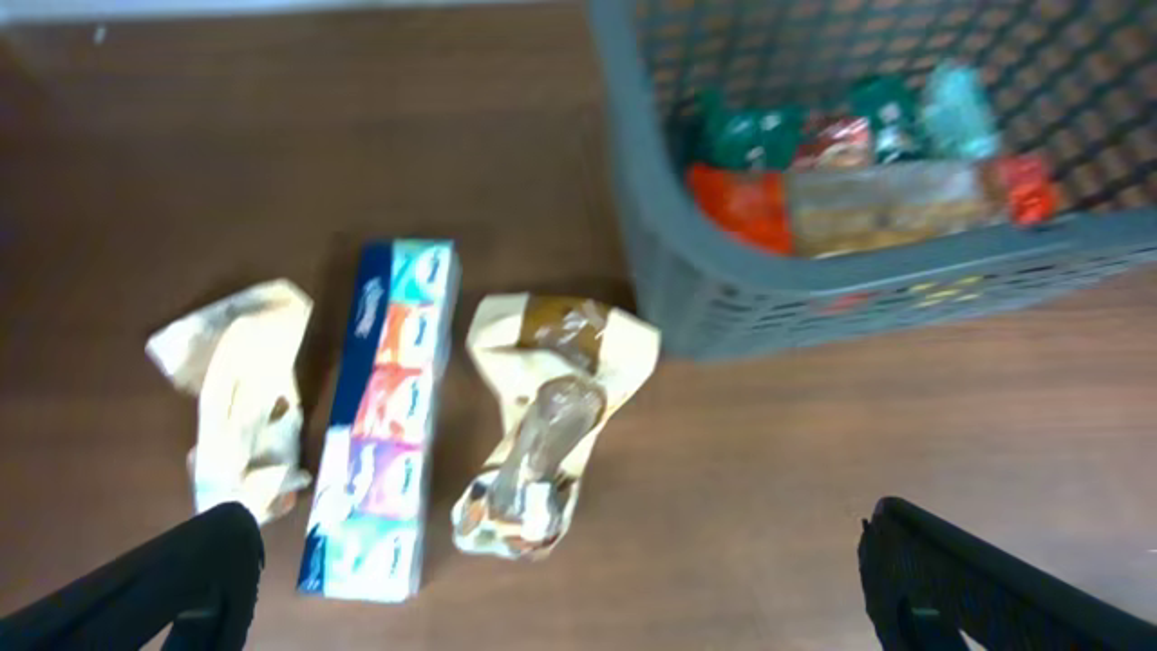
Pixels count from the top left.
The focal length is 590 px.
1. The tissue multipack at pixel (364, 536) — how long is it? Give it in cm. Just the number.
26.3
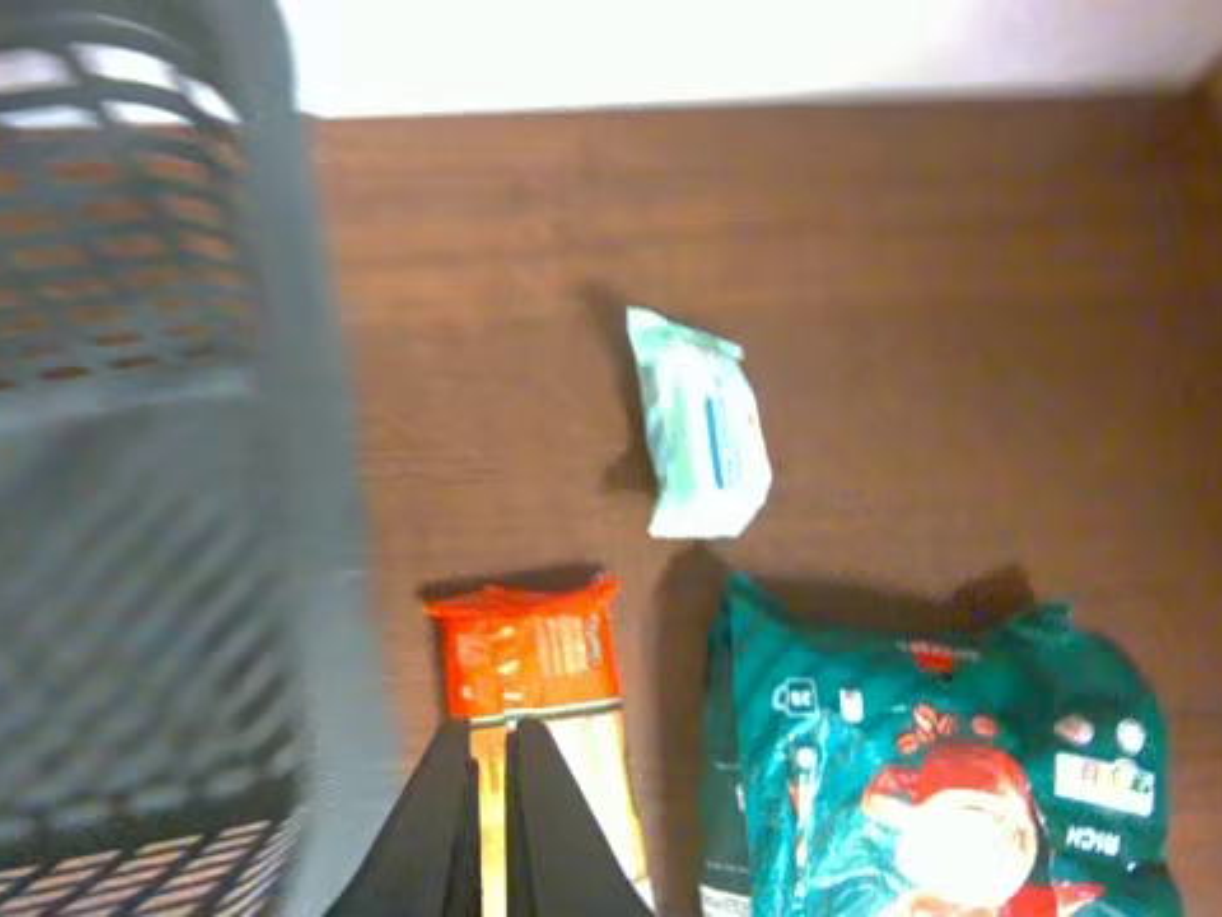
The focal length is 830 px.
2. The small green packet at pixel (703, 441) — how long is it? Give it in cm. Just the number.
11.0
